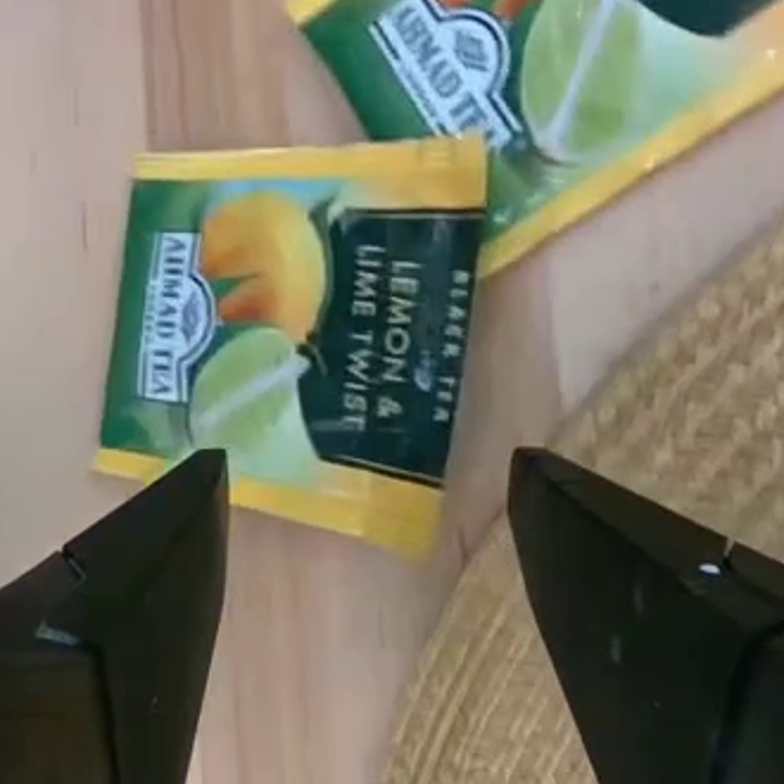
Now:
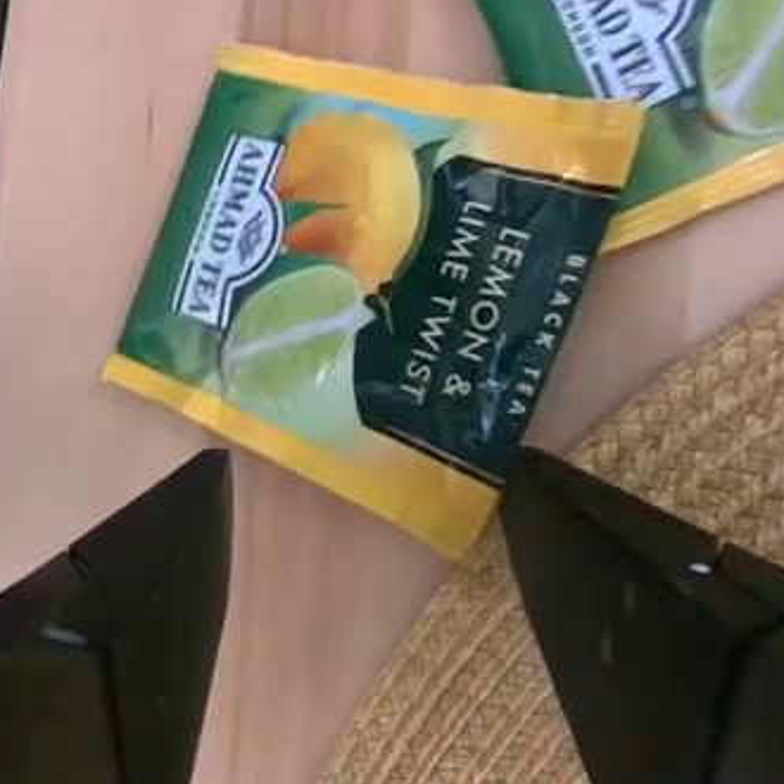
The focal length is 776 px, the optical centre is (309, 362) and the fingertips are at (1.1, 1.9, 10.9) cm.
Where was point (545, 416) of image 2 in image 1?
[464, 423]
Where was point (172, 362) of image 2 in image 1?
[149, 442]
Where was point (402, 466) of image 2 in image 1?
[360, 488]
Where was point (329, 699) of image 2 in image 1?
[325, 721]
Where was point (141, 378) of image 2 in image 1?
[126, 463]
